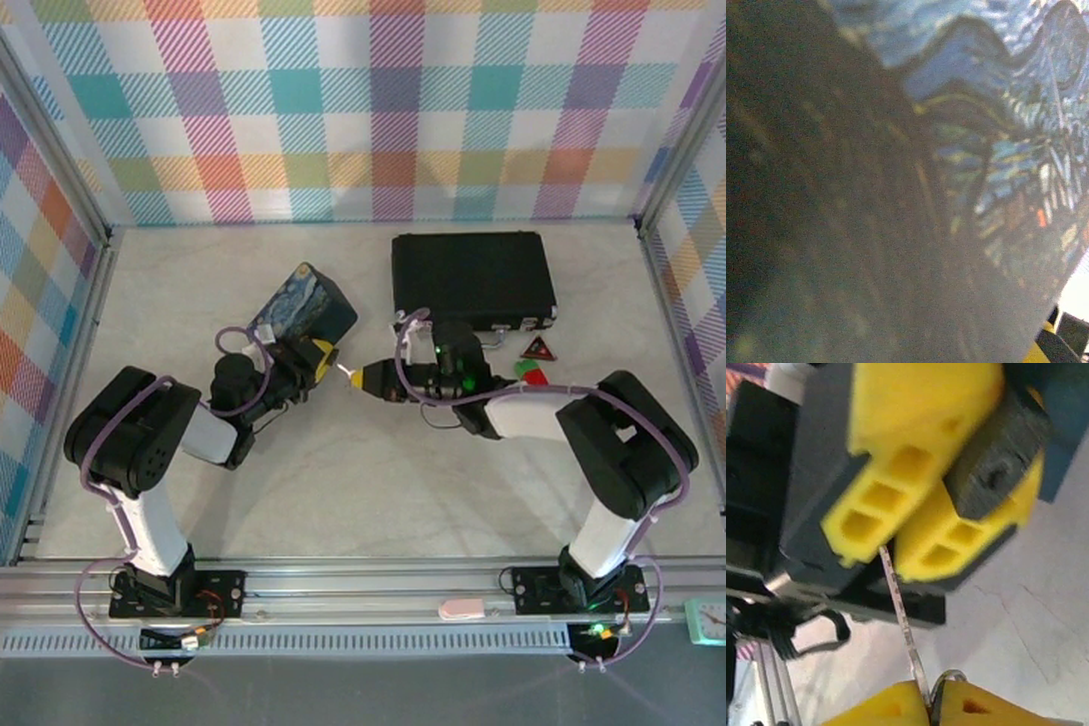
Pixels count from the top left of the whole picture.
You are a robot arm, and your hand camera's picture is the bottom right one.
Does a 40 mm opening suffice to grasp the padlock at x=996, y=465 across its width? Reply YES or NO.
YES

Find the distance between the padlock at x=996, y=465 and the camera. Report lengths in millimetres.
~115 mm

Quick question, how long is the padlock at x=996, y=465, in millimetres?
~33 mm

